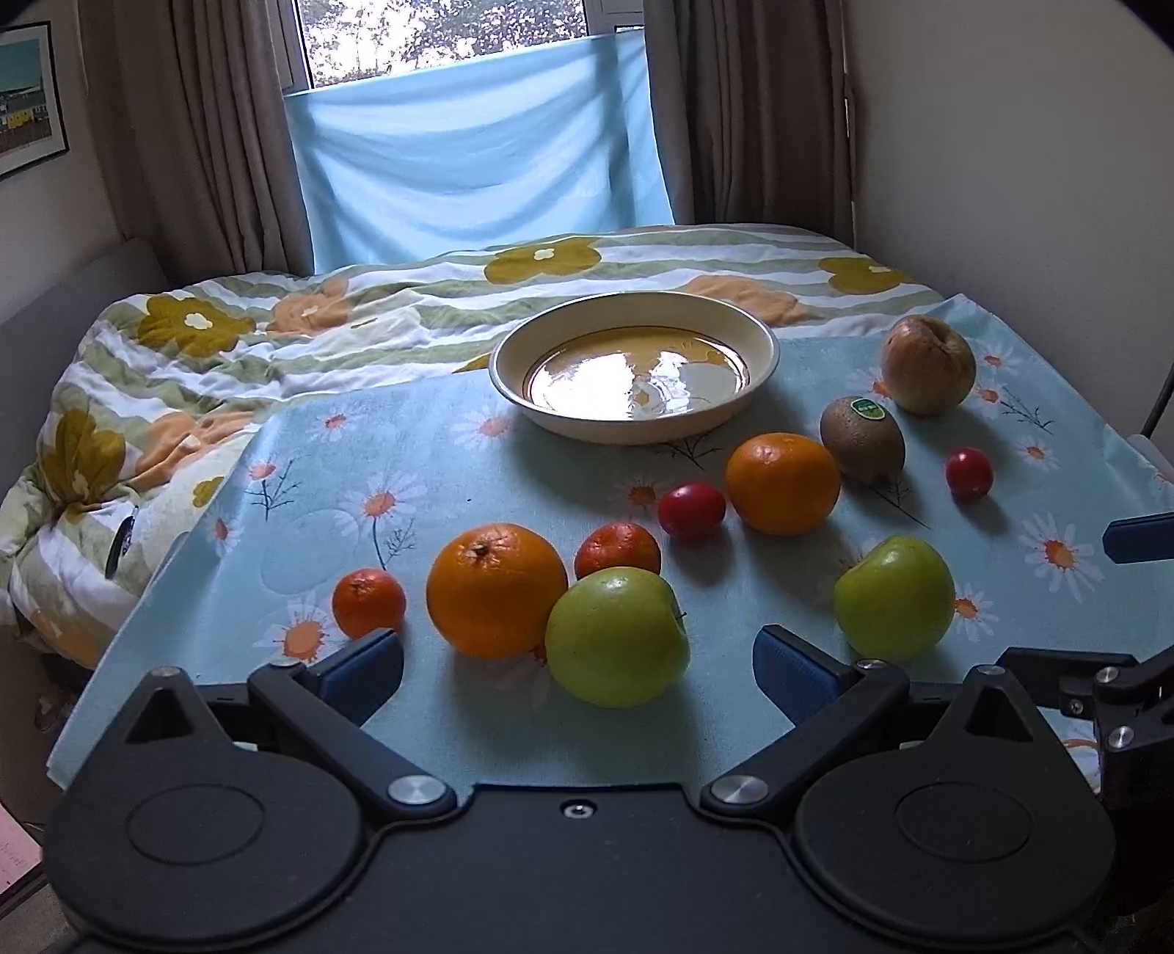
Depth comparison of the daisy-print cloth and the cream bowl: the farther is the cream bowl.
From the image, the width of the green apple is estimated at 5 cm.
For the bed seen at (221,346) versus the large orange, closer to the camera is the large orange.
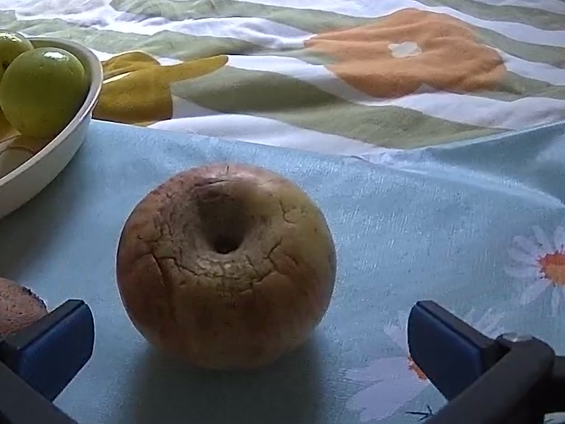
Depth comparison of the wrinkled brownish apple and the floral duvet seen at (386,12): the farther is the floral duvet.
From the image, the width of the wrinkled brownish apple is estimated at 7 cm.
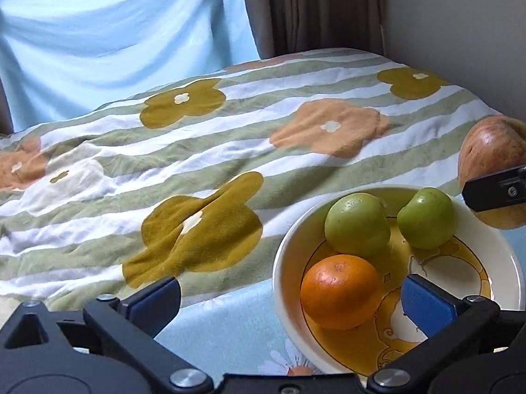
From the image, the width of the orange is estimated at 6 cm.
